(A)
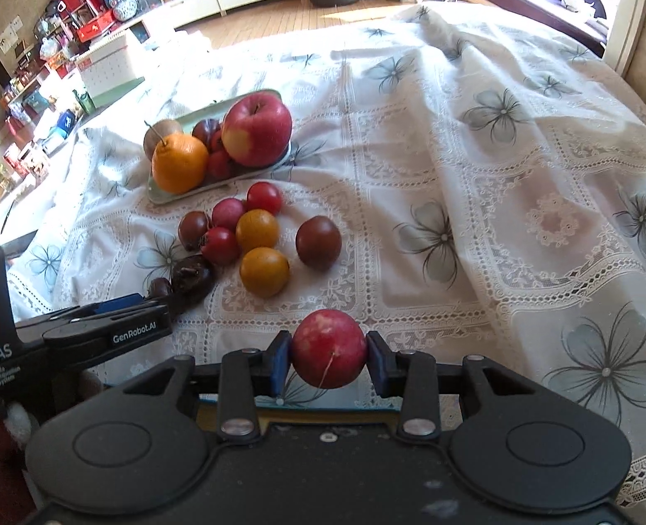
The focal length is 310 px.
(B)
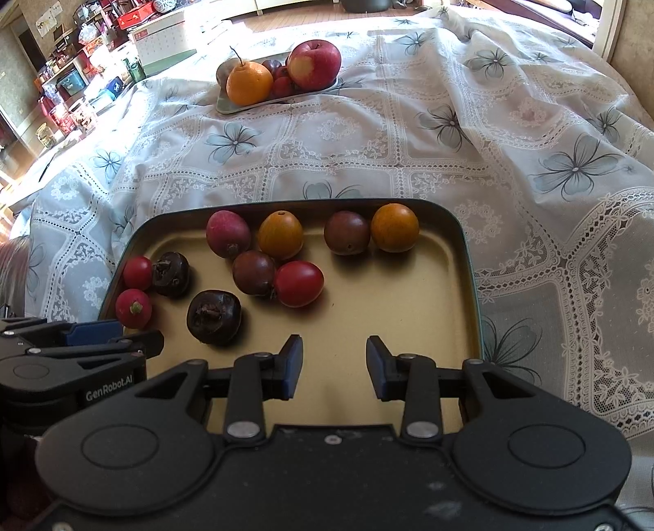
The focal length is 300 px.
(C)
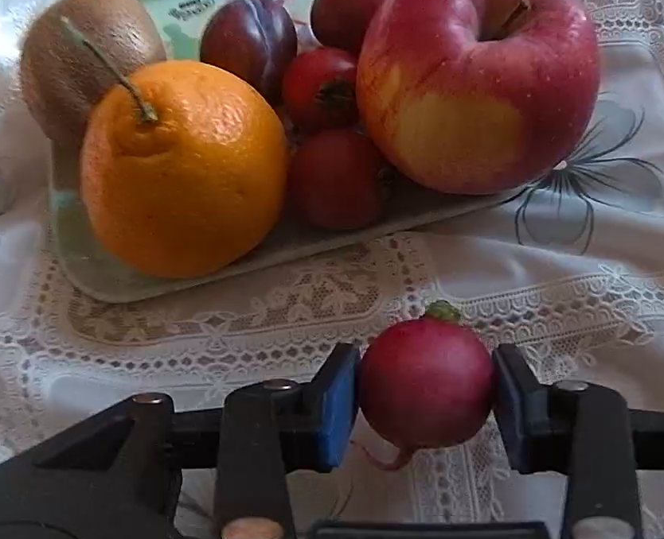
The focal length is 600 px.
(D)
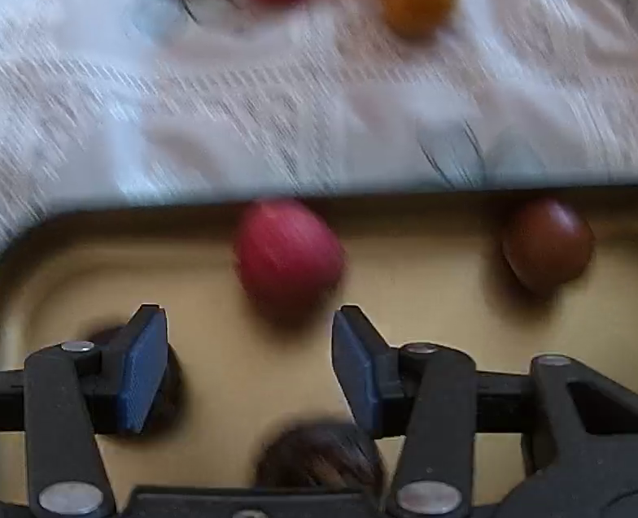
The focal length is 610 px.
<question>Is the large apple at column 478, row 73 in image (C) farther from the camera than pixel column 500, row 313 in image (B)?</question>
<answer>nope</answer>
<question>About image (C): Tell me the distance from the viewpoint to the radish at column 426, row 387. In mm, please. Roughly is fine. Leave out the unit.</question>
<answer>132</answer>
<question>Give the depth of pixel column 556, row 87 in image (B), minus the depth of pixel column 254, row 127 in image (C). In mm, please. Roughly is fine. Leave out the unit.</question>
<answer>89</answer>
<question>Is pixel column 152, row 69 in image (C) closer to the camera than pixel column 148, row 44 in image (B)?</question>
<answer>yep</answer>
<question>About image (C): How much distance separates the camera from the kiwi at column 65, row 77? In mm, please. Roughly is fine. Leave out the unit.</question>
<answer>188</answer>
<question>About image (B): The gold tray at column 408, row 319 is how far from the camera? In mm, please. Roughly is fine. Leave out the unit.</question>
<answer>216</answer>
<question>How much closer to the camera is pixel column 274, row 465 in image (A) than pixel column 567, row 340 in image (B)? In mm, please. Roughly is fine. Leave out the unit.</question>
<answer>105</answer>
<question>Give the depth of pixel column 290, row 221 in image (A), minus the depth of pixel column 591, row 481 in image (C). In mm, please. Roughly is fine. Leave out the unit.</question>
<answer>210</answer>
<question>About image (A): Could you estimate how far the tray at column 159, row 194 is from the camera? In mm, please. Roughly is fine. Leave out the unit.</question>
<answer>337</answer>
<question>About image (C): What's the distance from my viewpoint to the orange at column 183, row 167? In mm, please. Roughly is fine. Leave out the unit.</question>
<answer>159</answer>
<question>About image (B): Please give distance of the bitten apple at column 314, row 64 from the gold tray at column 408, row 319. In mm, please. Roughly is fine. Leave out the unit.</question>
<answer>341</answer>
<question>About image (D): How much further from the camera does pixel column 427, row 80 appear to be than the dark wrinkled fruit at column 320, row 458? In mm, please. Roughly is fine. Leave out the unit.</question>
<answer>79</answer>
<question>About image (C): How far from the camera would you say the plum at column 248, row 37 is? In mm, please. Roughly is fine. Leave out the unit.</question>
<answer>199</answer>
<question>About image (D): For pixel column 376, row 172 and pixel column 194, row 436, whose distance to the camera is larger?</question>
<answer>pixel column 376, row 172</answer>
